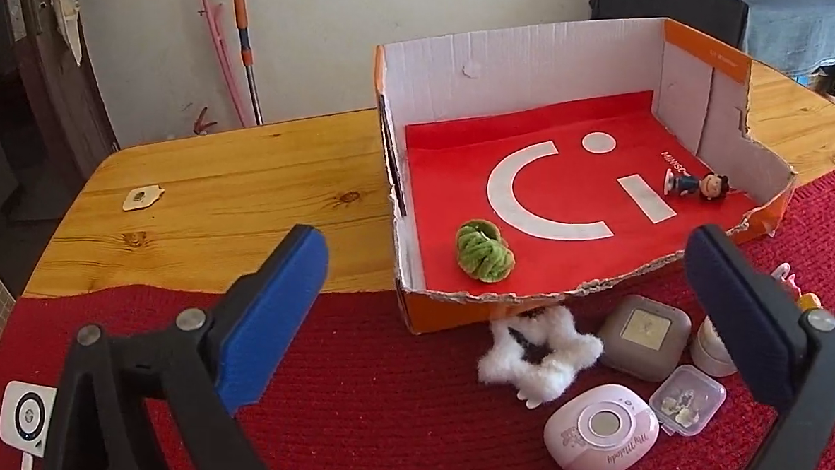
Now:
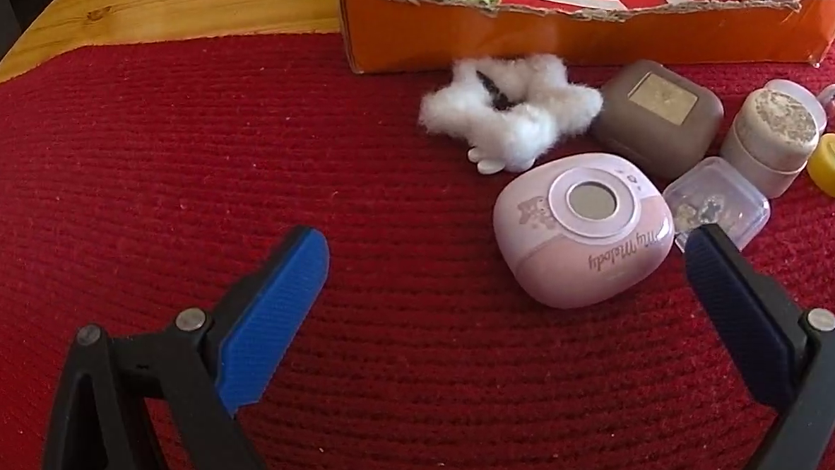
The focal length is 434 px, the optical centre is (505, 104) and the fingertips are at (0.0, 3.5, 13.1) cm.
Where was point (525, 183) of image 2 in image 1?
[562, 417]
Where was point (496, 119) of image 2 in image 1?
[534, 376]
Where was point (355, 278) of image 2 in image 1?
out of view
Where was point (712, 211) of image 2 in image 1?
[686, 399]
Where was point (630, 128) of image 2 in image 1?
[623, 357]
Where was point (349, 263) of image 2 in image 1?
out of view
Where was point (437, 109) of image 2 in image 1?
[490, 371]
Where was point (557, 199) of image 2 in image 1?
[583, 427]
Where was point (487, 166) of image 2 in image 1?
[532, 403]
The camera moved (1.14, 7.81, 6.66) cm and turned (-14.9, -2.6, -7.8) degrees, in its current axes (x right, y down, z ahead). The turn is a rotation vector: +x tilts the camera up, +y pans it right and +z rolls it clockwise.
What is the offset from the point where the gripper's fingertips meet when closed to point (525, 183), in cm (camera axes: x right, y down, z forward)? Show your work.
In image 1: (562, 417)
Lens distortion: too large to triangulate
Depth by eye ≈ 12.3 cm
Right of the camera = (x − centre x) × depth / focal length = (525 − 505) × 12.3 / 434 = 0.6 cm
Down from the camera = (y − centre y) × depth / focal length = (183 − 104) × 12.3 / 434 = 2.2 cm
Offset = (right, down, depth) − fingertips = (0.6, 2.2, 12.3) − (0.0, 3.5, 13.1) = (0.6, -1.3, -0.8) cm
Between the fingers? maybe
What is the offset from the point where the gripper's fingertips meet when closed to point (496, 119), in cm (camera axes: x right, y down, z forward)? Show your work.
In image 1: (534, 376)
Lens distortion: too large to triangulate
Depth by eye ≈ 14.3 cm
Right of the camera = (x − centre x) × depth / focal length = (496 − 505) × 14.3 / 434 = -0.3 cm
Down from the camera = (y − centre y) × depth / focal length = (119 − 104) × 14.3 / 434 = 0.5 cm
Offset = (right, down, depth) − fingertips = (-0.3, 0.5, 14.3) − (0.0, 3.5, 13.1) = (-0.3, -3.0, 1.2) cm
Between the fingers? no
